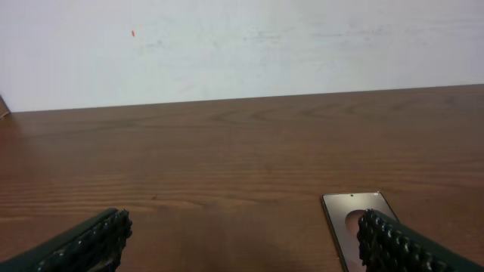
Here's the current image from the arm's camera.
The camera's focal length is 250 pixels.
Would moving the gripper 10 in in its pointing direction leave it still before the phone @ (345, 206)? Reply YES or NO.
NO.
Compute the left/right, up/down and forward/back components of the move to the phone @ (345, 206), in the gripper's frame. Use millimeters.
right by 125 / down by 138 / forward by 162
